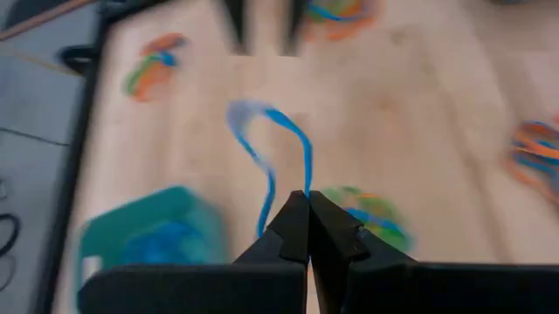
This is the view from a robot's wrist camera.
Distance, point 231,258 to point 97,206, in centimetres?
Answer:
About 22.3 centimeters.
Work out how far point 347,266 is from the camera's viewpoint. Answer in centimetres.
Answer:
Close to 6.1 centimeters.
So how far is point 32,92 from point 513,70, in centimetres?
Answer:
Roughly 296.0 centimeters in a straight line.
depth check: point 97,206 beyond point 67,111? (yes/no)
Answer:
No.
Quick one: point 7,119 nearer the lens than point 513,70? (yes/no)
Answer:
No.
whats closer to the camera point 32,92 or point 231,258
Answer:
It's point 231,258.
Give an estimate of the distance between point 347,266 and point 7,119. Answer in centimetres.
Answer:
Just about 305.4 centimeters.
